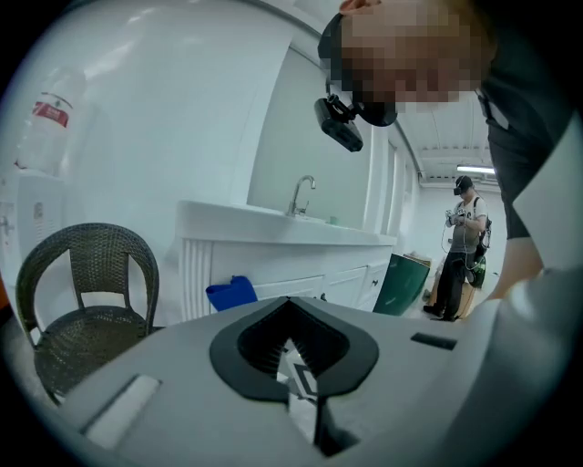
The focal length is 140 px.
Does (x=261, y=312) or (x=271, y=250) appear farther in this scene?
(x=271, y=250)

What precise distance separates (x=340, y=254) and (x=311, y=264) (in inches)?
4.75

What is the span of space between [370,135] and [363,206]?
109.5 cm

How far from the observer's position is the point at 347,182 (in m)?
1.40

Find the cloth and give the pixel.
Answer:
(231,292)

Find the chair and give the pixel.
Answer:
(87, 292)

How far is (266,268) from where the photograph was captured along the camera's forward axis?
0.27 metres

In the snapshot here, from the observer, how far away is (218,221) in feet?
0.56

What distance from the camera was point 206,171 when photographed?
0.57 m

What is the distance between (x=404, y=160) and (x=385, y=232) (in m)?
1.59

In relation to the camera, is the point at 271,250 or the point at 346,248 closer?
the point at 271,250

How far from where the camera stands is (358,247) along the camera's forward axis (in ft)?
1.51

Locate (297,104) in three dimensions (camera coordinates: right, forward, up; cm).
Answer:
(5.6, 92.7, 108.4)

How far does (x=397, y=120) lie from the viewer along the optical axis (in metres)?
1.60

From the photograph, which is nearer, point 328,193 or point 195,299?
point 195,299

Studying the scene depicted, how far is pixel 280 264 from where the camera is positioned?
0.28 meters

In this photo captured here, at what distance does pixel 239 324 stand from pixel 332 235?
28.3cm

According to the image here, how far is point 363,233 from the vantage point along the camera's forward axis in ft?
1.36

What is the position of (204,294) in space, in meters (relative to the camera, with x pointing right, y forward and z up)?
(-0.149, 0.202, -0.109)
